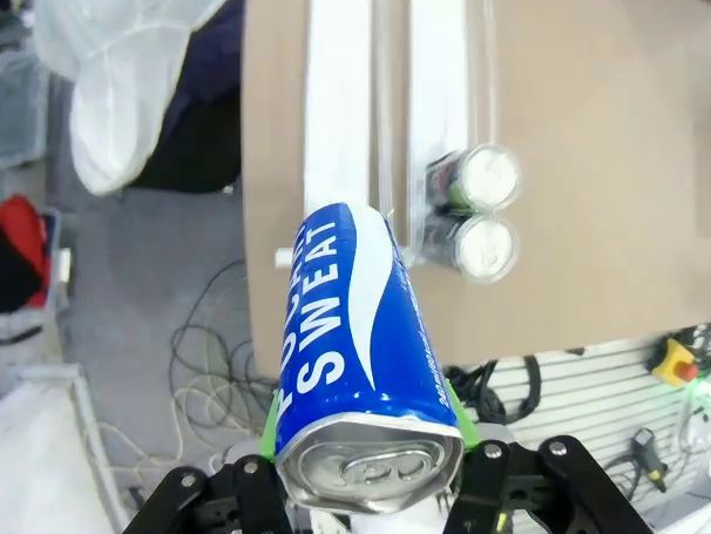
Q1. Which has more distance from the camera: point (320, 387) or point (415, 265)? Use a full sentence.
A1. Checking point (415, 265) against point (320, 387), the farther from the camera turns out to be point (415, 265).

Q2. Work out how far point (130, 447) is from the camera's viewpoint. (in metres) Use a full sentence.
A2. Point (130, 447) lies at roughly 1.41 m from the camera.

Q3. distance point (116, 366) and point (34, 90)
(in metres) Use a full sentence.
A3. The real-world distance between point (116, 366) and point (34, 90) is approximately 1.07 m.

